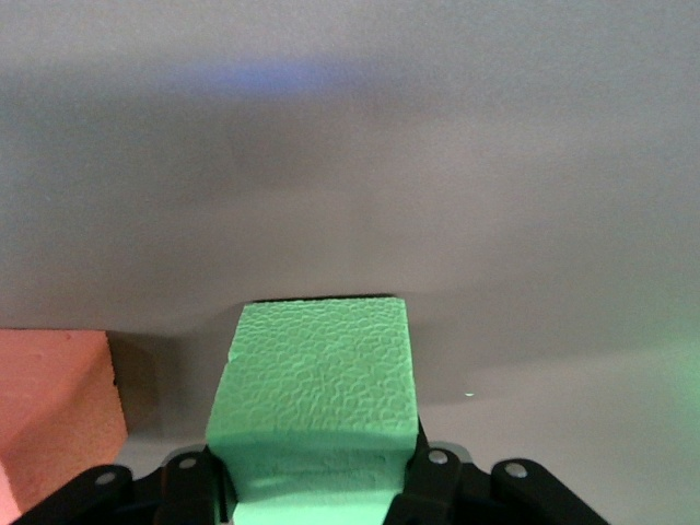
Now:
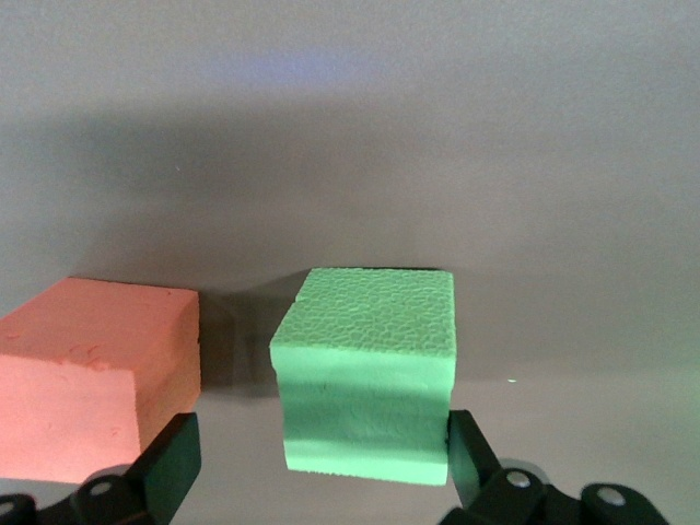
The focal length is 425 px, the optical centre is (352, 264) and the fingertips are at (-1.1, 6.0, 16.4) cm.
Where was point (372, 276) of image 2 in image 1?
[315, 311]
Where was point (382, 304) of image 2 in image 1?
[330, 353]
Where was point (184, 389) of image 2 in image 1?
[98, 443]
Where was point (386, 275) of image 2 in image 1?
[331, 308]
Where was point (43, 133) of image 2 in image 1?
out of view
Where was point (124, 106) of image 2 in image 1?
out of view
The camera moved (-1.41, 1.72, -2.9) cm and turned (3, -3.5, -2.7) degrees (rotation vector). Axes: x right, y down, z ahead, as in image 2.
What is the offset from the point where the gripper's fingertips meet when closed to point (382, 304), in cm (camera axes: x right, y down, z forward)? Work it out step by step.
In image 1: (330, 353)
Lens distortion: small
With the camera's turn undone = (330, 353) rotated by (-3, 3.5, 2.7) degrees = (351, 376)
Shift in y = 376 − 304 = 72 px
Pixels from centre = 376 − 264 = 112 px
Depth = (focal length × move down − pixels from centre × move ahead) ÷ shift = (425 × 1.72 − 112 × (-2.9)) ÷ 72 = (731 − (-324.8)) ÷ 72 = 1055.8 ÷ 72 = 14.7 cm
Right of the camera = (x − centre x) × depth ÷ focal length = (382 − 352) × 14.7 ÷ 425 = 1.0 cm
Down from the camera = (y − centre y) × depth ÷ focal length = (304 − 264) × 14.7 ÷ 425 = 1.4 cm
Offset = (right, down, depth) − fingertips = (1.0, 1.4, 14.7) − (-1.1, 6.0, 16.4) = (2.1, -4.6, -1.7) cm
Between the fingers? no
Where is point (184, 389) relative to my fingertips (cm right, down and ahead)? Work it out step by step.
In image 1: (98, 443)
Lens distortion: small
With the camera's turn undone = (98, 443) rotated by (-3, 3.5, 2.7) degrees = (118, 451)
Shift in x = 118 − 184 = -66 px
Pixels from centre = 118 − 352 = -234 px
Depth = (focal length × move right − pixels from centre × move ahead) ÷ shift = (425 × (-1.41) − (-234) × (-2.9)) ÷ (-66) = (-599.25 − 678.6) ÷ (-66) = -1277.85 ÷ (-66) = 19.4 cm
Right of the camera ≈ -7.8 cm
Down from the camera ≈ 5.8 cm
Offset = (right, down, depth) − fingertips = (-7.8, 5.8, 19.4) − (-1.1, 6.0, 16.4) = (-6.7, -0.2, 3.0) cm
Between the fingers? no
